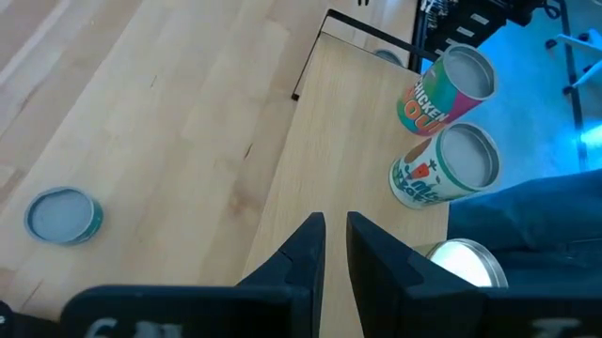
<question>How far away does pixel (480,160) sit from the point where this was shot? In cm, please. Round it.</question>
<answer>It's about 27 cm away.</answer>
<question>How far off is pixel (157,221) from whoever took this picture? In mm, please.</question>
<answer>Pixel (157,221) sits about 387 mm away.</answer>
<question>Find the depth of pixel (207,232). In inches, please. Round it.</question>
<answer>Estimated at 16 in.</answer>
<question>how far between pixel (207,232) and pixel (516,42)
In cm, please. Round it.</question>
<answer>That's roughly 263 cm.</answer>
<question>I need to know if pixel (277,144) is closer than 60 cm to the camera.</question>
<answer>yes</answer>
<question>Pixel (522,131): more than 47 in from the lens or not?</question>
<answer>yes</answer>
